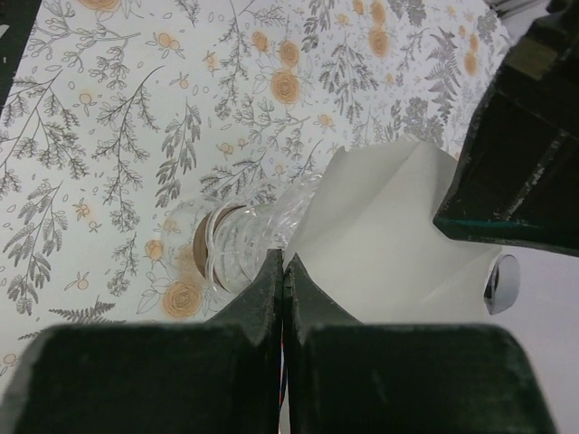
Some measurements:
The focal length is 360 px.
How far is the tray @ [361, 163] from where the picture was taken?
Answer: No tray in view, so I can't say.
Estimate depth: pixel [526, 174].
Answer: 11.5 cm.
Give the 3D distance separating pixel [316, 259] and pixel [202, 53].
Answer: 28.6 cm.
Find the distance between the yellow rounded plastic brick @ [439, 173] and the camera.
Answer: This photo doesn't show any yellow rounded plastic brick.
